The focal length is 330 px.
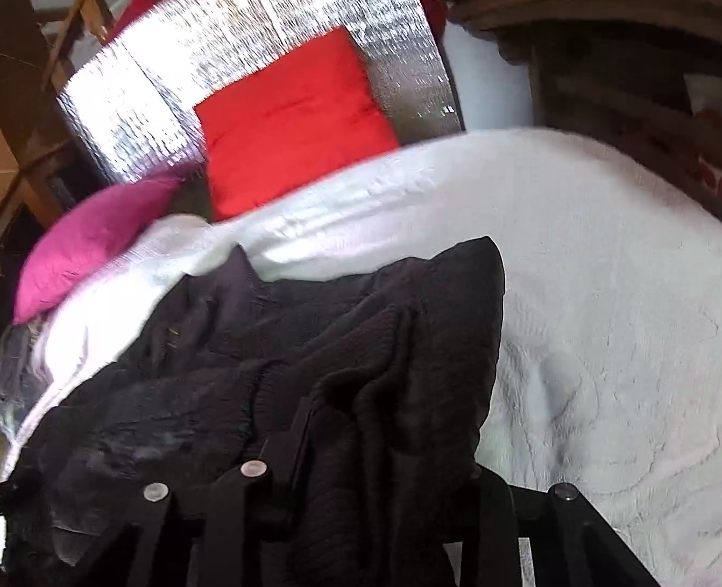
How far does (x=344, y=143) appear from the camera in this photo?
0.590m

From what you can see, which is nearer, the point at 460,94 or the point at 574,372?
the point at 574,372

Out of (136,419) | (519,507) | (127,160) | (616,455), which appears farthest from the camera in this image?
(127,160)

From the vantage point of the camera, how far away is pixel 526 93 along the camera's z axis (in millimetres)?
761

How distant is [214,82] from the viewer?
0.670 meters

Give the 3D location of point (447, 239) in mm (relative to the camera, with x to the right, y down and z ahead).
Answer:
(76, -48, 282)

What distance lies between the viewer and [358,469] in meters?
0.089

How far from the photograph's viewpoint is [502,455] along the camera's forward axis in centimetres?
13.8

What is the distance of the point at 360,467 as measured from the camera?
0.091m

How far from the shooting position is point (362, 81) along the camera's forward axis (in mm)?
606

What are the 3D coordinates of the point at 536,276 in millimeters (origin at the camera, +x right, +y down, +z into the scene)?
(127, -14, 216)

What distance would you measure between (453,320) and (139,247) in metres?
0.576

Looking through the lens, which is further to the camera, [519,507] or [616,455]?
[616,455]

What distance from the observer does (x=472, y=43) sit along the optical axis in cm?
67.4

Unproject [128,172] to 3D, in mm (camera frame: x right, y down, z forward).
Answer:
(-697, -382, 769)

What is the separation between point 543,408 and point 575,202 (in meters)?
0.223

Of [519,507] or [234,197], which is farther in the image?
[234,197]

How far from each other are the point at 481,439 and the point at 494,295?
0.073 m

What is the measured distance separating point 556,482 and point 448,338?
91mm

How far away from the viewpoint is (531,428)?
0.142 m

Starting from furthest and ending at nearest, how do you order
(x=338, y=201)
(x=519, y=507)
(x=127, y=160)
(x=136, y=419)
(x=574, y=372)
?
(x=127, y=160) → (x=338, y=201) → (x=136, y=419) → (x=574, y=372) → (x=519, y=507)

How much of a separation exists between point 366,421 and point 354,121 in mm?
617

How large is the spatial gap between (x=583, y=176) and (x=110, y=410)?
54.0 cm
